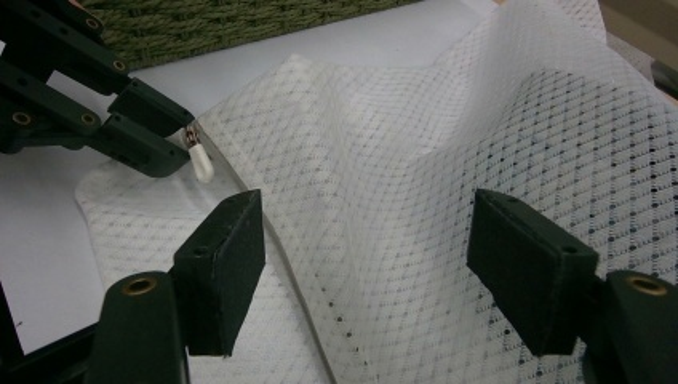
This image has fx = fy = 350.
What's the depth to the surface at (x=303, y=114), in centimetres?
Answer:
17.3
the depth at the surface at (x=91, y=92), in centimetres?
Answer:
22.3
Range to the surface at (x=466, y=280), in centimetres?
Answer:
17.2
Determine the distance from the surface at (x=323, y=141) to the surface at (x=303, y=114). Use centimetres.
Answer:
1.7
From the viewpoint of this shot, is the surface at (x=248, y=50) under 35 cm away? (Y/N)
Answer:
Y
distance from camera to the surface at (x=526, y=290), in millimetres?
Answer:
76
